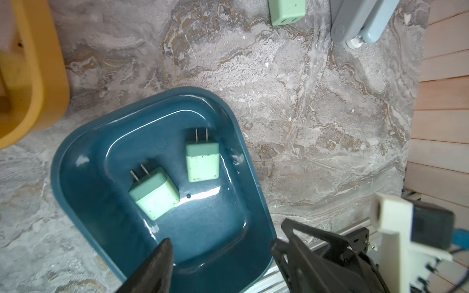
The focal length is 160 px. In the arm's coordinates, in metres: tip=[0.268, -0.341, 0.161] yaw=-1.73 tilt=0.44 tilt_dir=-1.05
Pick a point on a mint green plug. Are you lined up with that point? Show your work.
Mint green plug: at (287, 10)
Spot straight below the gripper: (198, 174)
Gap right in the image ≈ 0.115 m
Gap up in the image ≈ 0.182 m
Image right, in the arm's axes = (cos(yaw), sin(yaw)) = (cos(-1.73), sin(-1.73)) = (-0.159, -0.987)
Image up, in the arm's axes = (-sin(yaw), cos(yaw)) = (0.987, -0.159)
Move = gap right × image right + gap up × image up = 0.115 × (-0.159, -0.987) + 0.182 × (0.987, -0.159) = (0.161, -0.142) m
New position = tip + move = (0.268, -0.341) + (0.161, -0.142) = (0.429, -0.483) m
Length of the move = √(0.161² + (-0.142)²) = 0.215 m
Lined up (within 0.02 m)? 0.215 ≥ 0.02, so no
